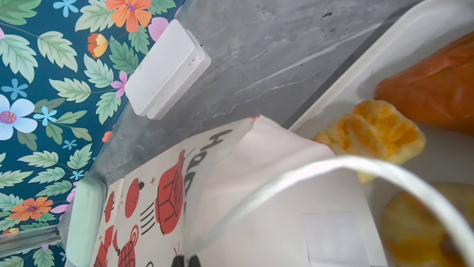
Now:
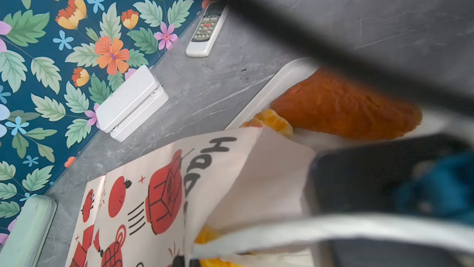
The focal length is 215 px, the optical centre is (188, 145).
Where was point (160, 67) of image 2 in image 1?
[193, 11]
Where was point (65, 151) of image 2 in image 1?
[99, 128]
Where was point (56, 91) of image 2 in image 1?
[75, 69]
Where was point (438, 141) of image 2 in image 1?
moved
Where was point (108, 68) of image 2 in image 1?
[127, 24]
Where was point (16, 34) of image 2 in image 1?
[8, 10]
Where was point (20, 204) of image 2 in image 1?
[70, 181]
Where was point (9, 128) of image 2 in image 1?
[38, 120]
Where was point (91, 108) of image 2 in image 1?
[116, 79]
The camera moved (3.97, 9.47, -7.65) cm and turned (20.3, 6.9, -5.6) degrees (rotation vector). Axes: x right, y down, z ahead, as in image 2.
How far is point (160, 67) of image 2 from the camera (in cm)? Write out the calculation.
Same point in image 1: (193, 11)
Lens distortion: small, but non-square pixels can throw off triangulation
Depth by eye ≈ 49.7 cm
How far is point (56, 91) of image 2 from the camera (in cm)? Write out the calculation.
Same point in image 1: (75, 69)
Lens distortion: small
With the camera's turn undone = (75, 69) rotated by (-20.3, -6.9, 5.6) degrees = (53, 134)
Parallax in y = 134 - 91 = 43 px
Pixels from centre = 134 - 145 = -11 px
Depth = (focal length * move down - pixels from centre * move ahead) / parallax = (215 * 9.47 - (-11) * (-7.65)) / 43 = (2036.05 - 84.15) / 43 = 1951.9 / 43 = 45.4 cm
